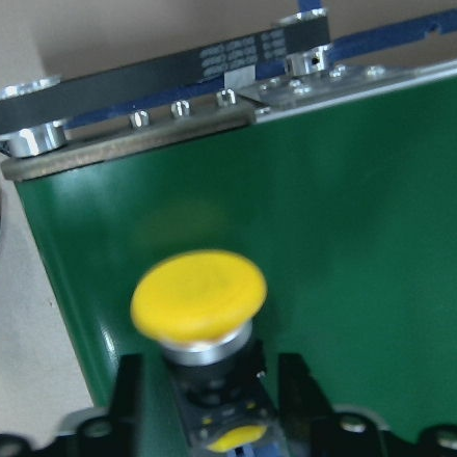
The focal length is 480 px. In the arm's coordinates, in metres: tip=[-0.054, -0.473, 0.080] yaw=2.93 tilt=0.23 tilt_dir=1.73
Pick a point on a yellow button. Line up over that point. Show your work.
Yellow button: at (199, 295)
Spot straight below the gripper: (208, 381)
Gap right in the picture ~ -0.003 m
Gap up in the picture ~ 0.034 m
Picture right, in the arm's axes = (cos(yaw), sin(yaw)) = (cos(2.93), sin(2.93)) = (-0.978, 0.210)
Picture up, in the arm's axes = (-sin(yaw), cos(yaw)) = (-0.210, -0.978)
Move = gap right * picture right + gap up * picture up = -0.003 * (-0.978, 0.210) + 0.034 * (-0.210, -0.978) = (-0.004, -0.034) m
Target = tip + move = (-0.054, -0.473) + (-0.004, -0.034) = (-0.058, -0.507) m
Distance to move = sqrt((-0.004)**2 + (-0.034)**2) = 0.034 m
Lined up before moving (within 0.02 m)? 0.034 >= 0.02, so no
